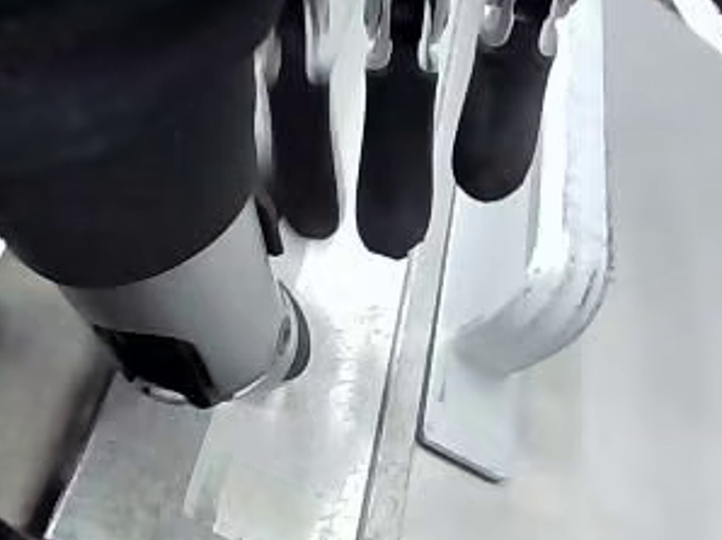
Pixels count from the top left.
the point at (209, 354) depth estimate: 68mm
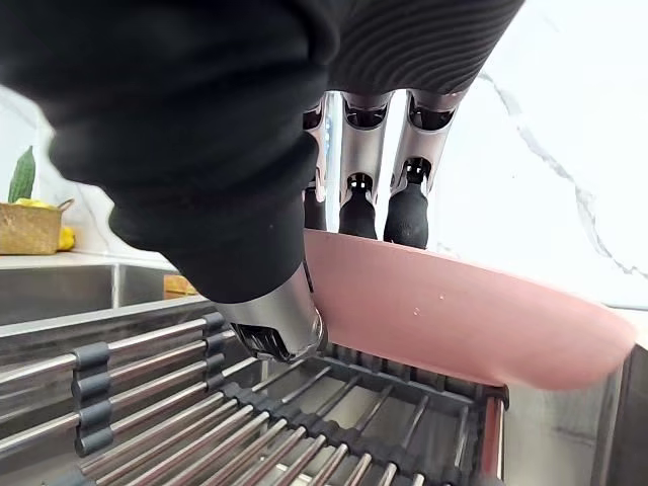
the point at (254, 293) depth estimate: 73mm
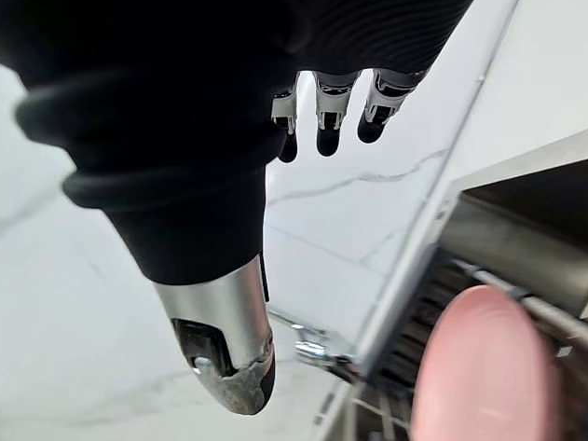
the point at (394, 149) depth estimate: 534mm
